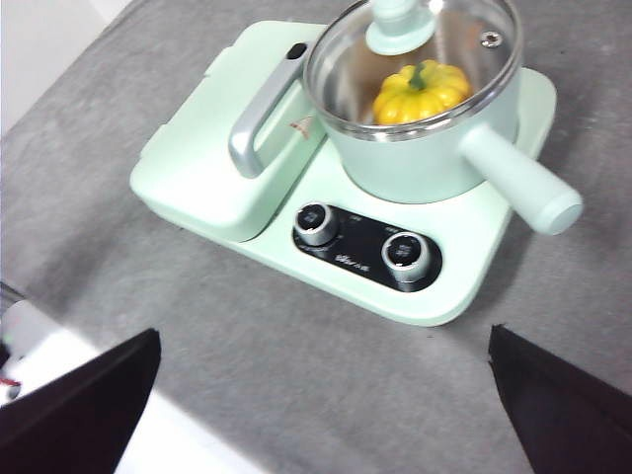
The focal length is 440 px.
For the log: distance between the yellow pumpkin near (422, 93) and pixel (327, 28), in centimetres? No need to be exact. 9 centimetres
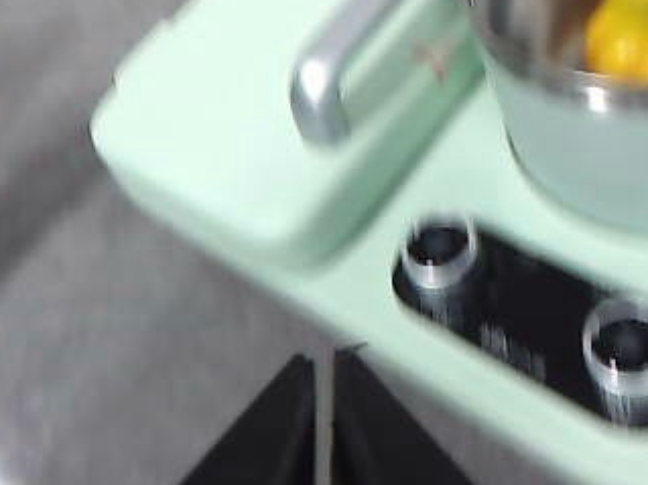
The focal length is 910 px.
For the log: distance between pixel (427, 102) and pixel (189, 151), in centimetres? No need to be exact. 12 centimetres
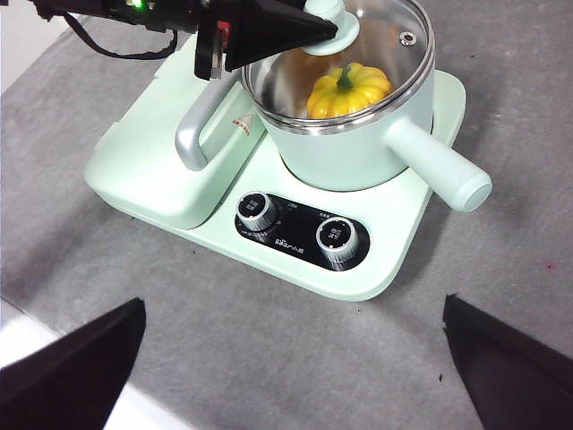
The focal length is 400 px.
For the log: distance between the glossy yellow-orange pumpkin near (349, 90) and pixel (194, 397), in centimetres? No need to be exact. 31 centimetres
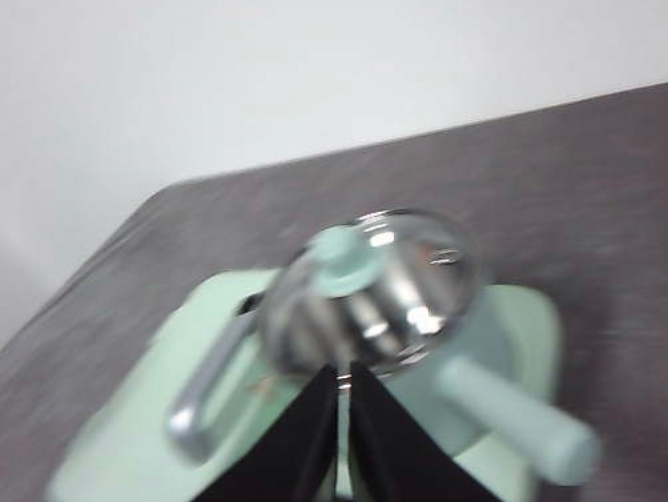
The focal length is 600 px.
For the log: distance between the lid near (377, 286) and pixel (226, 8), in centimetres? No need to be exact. 61 centimetres
